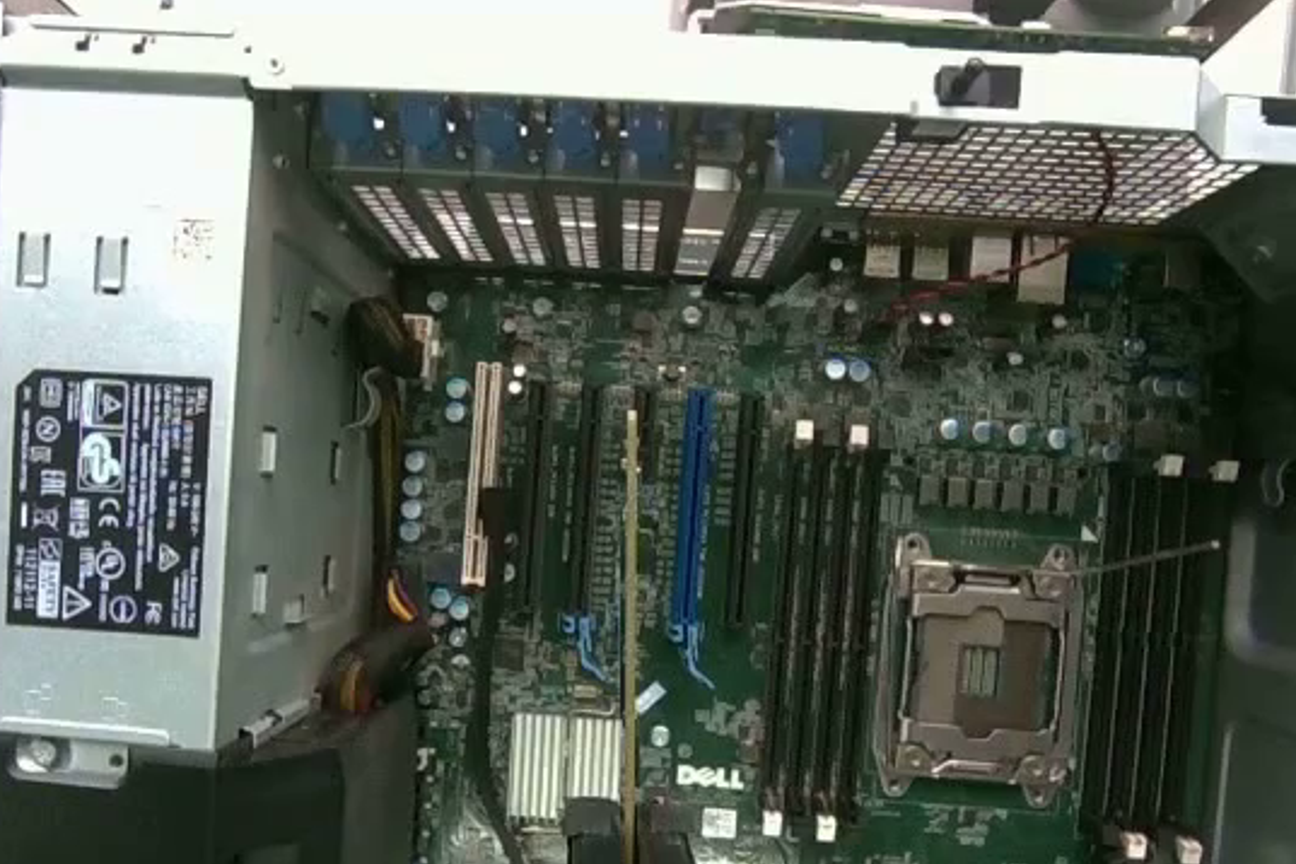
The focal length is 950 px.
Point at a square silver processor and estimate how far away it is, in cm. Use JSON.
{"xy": [981, 638], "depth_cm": 36.4}
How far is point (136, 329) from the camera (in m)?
0.233
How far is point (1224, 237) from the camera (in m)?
0.308
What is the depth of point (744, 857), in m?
0.372
